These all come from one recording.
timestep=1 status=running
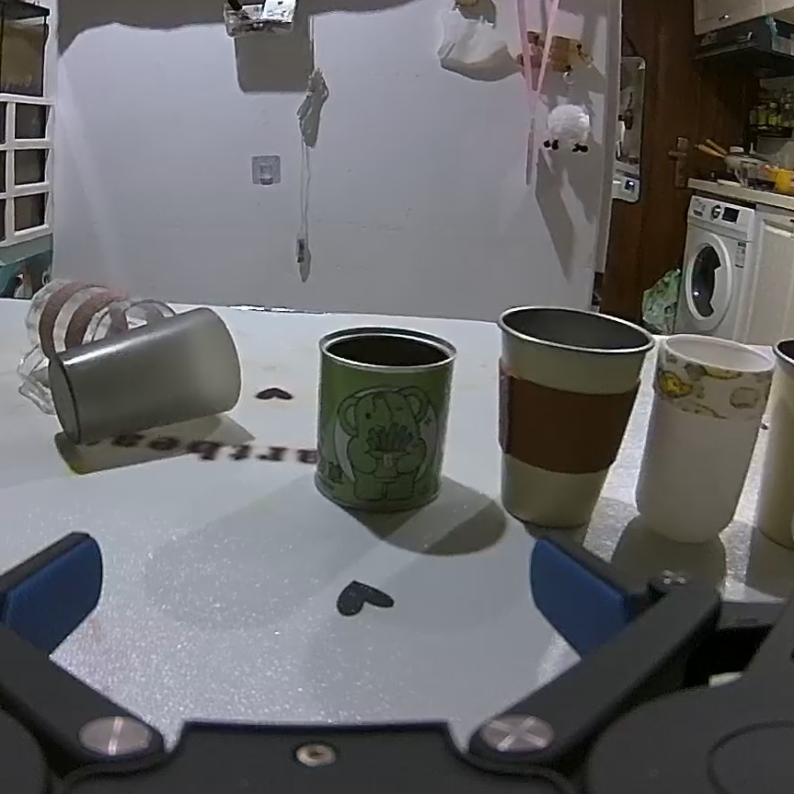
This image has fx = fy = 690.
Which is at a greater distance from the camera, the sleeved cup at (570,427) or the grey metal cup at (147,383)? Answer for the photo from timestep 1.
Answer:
Farther: the grey metal cup
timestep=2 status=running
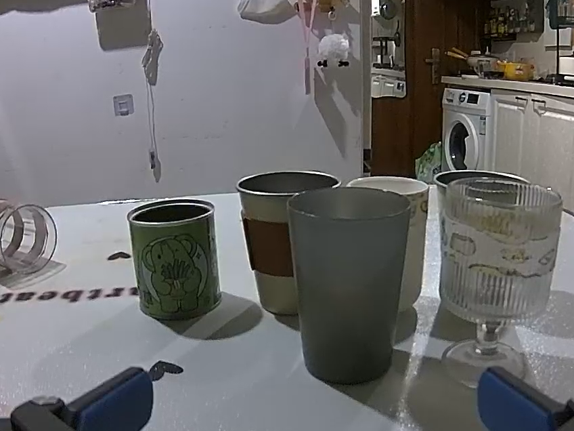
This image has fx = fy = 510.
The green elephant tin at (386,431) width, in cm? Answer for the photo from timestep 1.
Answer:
Somewhere near 6.8 cm.
